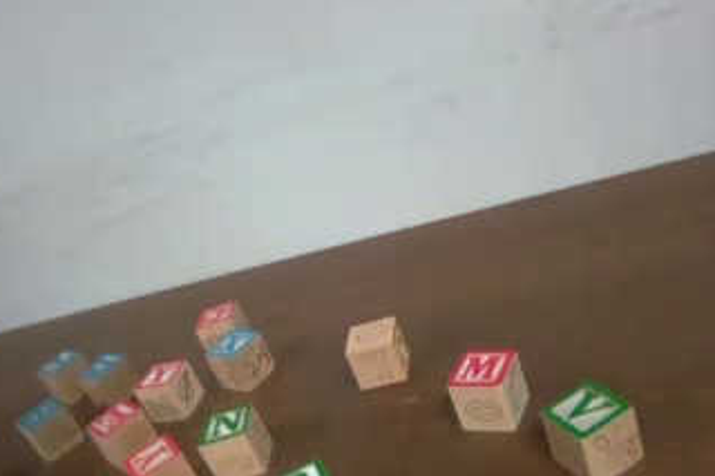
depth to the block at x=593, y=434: 0.31 metres
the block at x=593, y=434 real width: 0.04 metres
